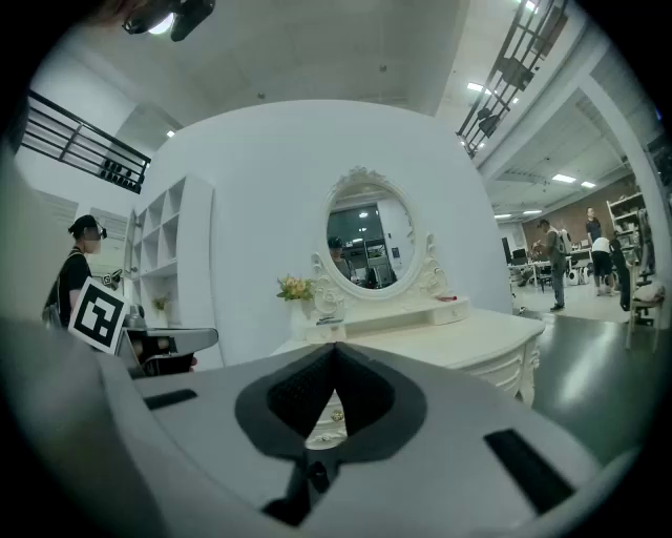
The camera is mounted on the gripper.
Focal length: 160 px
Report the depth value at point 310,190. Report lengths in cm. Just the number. 83.0
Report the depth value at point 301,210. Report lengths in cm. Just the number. 82.6
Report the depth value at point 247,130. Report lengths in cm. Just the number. 99.0
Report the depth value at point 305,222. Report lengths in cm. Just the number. 81.7
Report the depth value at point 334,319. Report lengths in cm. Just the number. 64.5
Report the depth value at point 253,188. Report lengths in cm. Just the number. 90.2
